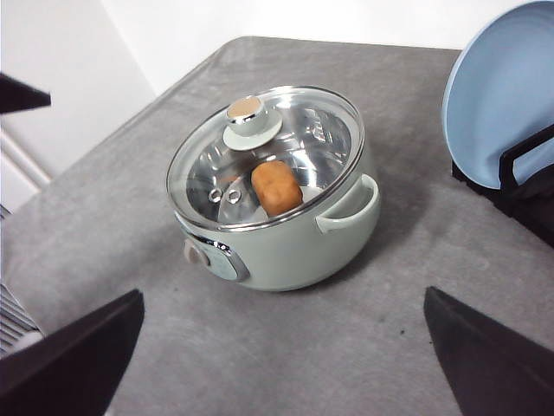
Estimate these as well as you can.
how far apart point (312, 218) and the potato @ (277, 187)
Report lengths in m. It's about 0.098 meters.
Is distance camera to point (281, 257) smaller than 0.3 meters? no
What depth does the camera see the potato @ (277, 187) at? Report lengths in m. It's 0.468 meters away.
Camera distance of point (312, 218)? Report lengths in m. Roughly 0.383 meters from the viewpoint.
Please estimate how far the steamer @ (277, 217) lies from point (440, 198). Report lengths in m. About 0.244 meters apart.
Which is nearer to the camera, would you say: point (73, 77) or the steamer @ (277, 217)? The steamer @ (277, 217), it seems.
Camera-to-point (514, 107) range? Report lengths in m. I'd estimate 0.457 meters.
